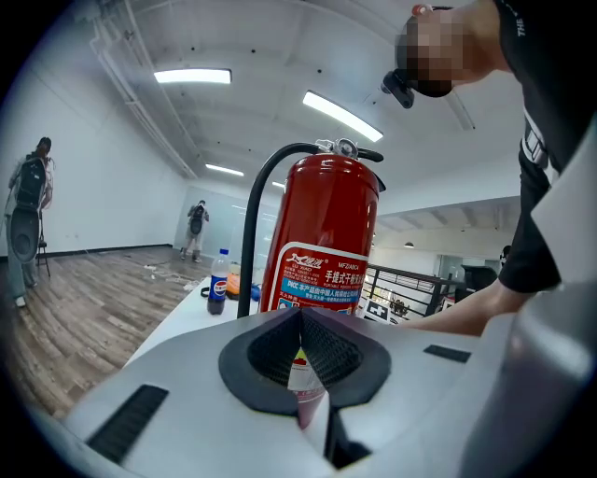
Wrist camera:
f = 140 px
Camera-to-extinguisher at [321, 232] range?
Answer: Roughly 12.9 centimeters
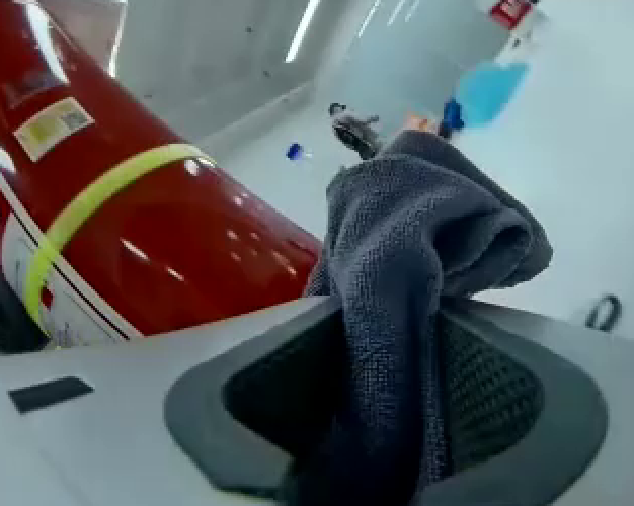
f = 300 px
Camera-to-cloth at [416, 243] range?
Answer: Roughly 9.1 centimeters
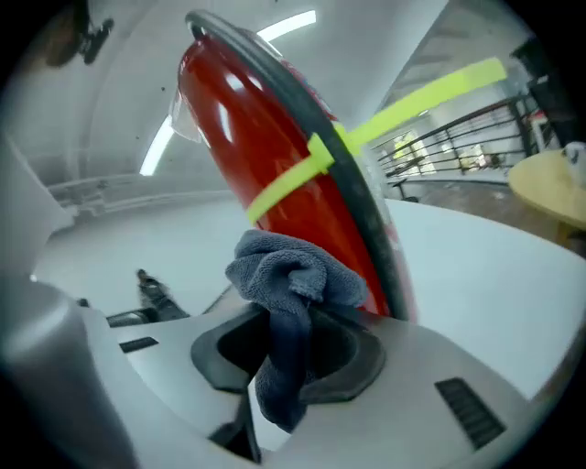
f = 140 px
Camera-to-red cylinder at [261, 151] range?
Answer: Roughly 9.4 centimeters
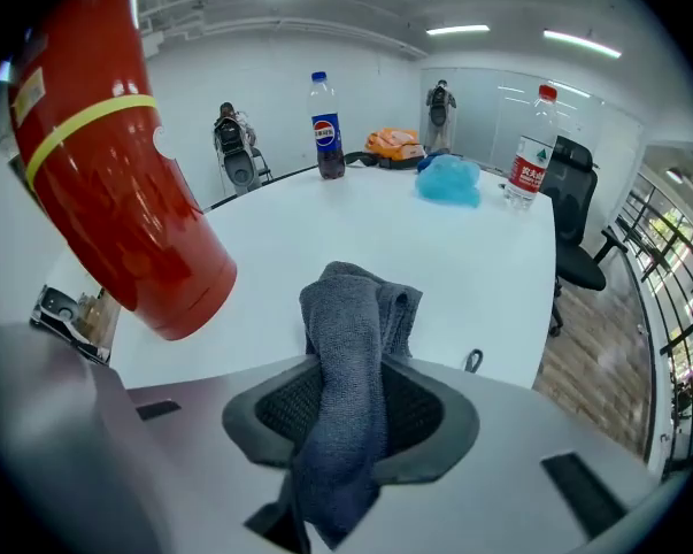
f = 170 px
Camera-to-dark grey cloth at [349, 323] range?
Answer: Roughly 9.4 centimeters
